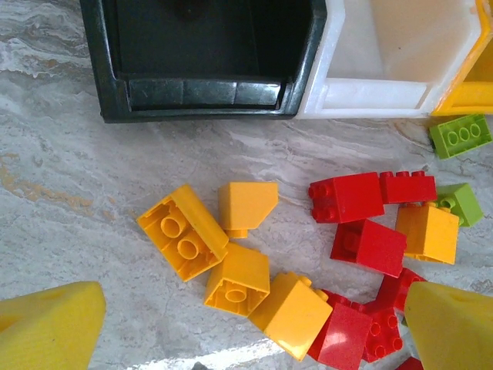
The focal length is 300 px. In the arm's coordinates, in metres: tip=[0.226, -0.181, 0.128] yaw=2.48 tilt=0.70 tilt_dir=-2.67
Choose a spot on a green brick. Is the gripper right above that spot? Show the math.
Green brick: at (461, 136)
Spot straight below the gripper: (203, 271)
Error right in the picture: about 0.245 m
Error up in the picture: about 0.116 m
Picture right, in the arm's axes = (cos(yaw), sin(yaw)) = (cos(2.48), sin(2.48)) = (-0.789, 0.614)
Picture up, in the arm's axes = (-sin(yaw), cos(yaw)) = (-0.614, -0.789)
Move = error right * picture right + error up * picture up = 0.245 * (-0.789, 0.614) + 0.116 * (-0.614, -0.789) = (-0.265, 0.059) m
Target = tip + move = (0.226, -0.181) + (-0.265, 0.059) = (-0.039, -0.122) m
Distance to move = sqrt((-0.265)^2 + 0.059^2) = 0.271 m
Lined up (within 0.02 m)? 0.271 >= 0.02, so no
